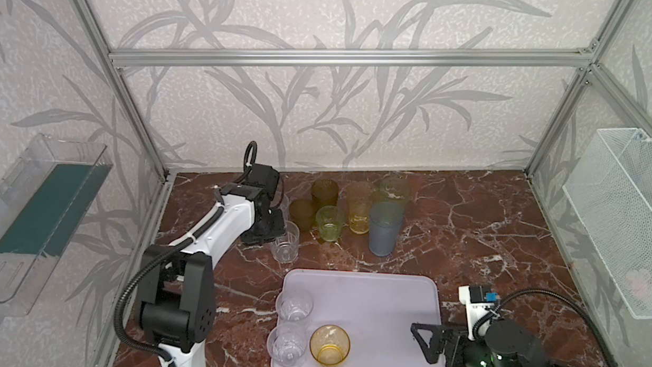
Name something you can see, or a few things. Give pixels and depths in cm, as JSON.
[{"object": "green short glass", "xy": [330, 218], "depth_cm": 107.2}, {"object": "lilac plastic tray", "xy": [376, 310], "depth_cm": 96.7}, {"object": "yellow short glass", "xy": [330, 344], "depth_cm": 86.9}, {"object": "tall yellow glass", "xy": [357, 196], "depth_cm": 104.8}, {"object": "green sheet in shelf", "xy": [55, 215], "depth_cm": 64.9}, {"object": "pink object in basket", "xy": [637, 281], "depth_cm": 76.6}]
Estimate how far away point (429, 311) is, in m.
0.957
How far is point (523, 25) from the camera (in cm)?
93.4
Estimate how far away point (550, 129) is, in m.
1.145
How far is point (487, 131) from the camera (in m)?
1.180
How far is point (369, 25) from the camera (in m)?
0.930
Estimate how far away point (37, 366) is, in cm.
75.8
